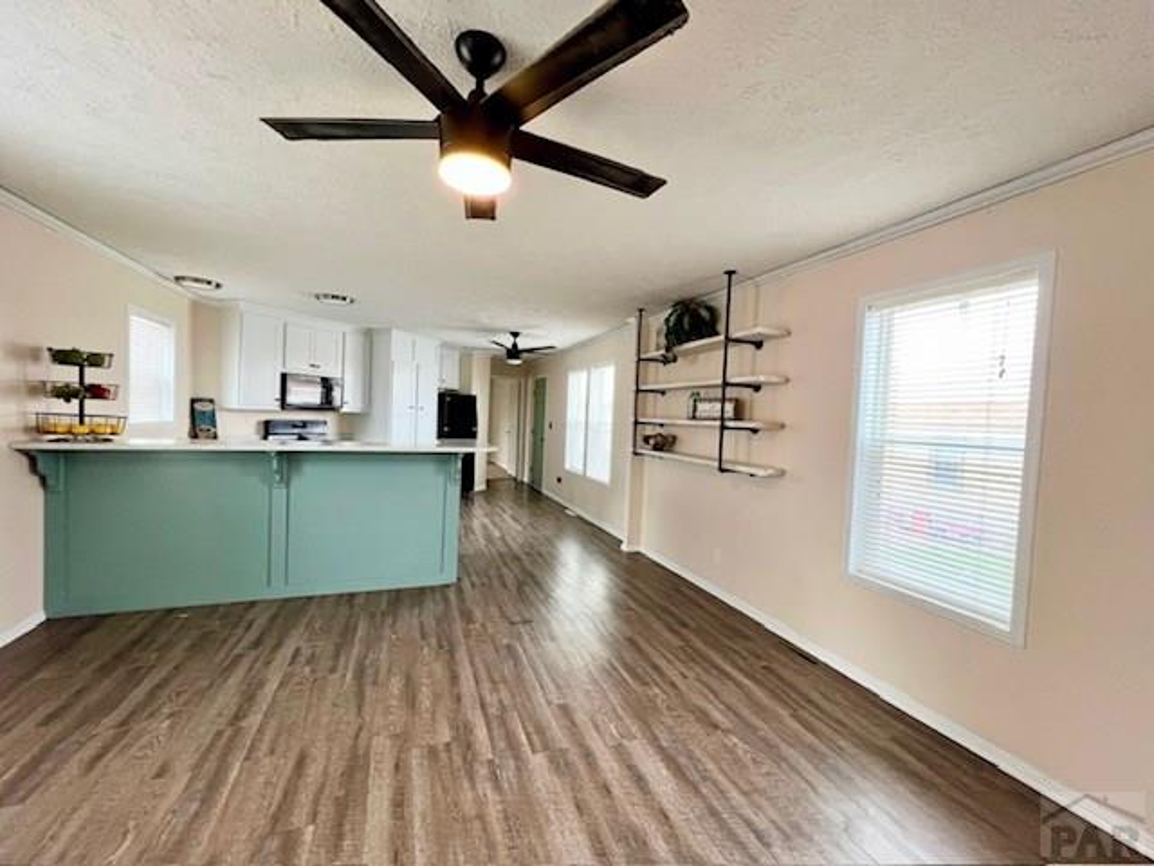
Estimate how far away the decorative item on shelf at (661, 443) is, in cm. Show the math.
Edge pixels: (641, 439), (676, 443)
Physical size: about 32.6 cm
Apparent size = sqrt((676 - 641)^2 + (443 - 439)^2) = 35 px
Focal length: about 520 px
Distance = focal length * physical size / apparent size = 520 * 32.6 / 35 = 484.3 cm
